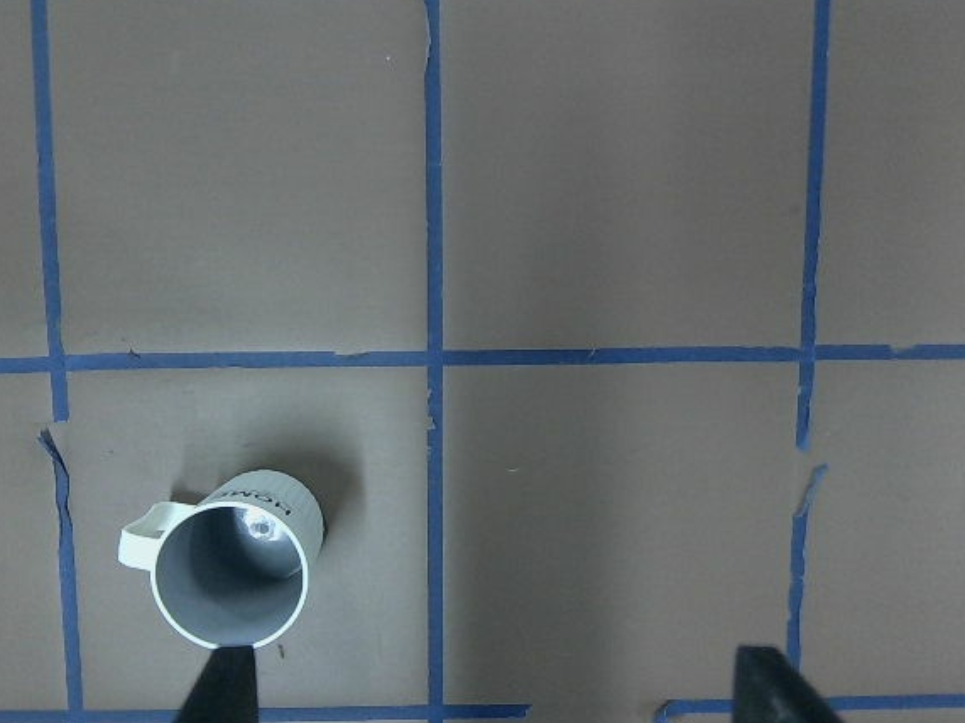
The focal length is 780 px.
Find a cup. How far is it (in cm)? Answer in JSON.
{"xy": [227, 559], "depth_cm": 50.8}
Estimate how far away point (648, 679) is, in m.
0.524
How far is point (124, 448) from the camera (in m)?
0.505
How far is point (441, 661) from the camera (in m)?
0.521
